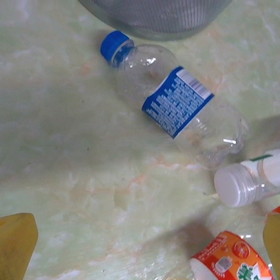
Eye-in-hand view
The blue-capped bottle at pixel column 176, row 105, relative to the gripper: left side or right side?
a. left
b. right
b.
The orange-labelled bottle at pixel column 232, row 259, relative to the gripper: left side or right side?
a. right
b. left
a.
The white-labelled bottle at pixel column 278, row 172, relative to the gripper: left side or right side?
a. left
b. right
b.
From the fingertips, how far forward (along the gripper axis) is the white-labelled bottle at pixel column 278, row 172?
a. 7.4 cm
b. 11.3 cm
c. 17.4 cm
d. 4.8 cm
b.
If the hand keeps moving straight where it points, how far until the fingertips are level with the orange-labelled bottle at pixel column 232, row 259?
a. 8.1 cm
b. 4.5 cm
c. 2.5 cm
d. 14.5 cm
b.
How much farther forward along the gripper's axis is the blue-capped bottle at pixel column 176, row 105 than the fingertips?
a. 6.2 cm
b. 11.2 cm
b.
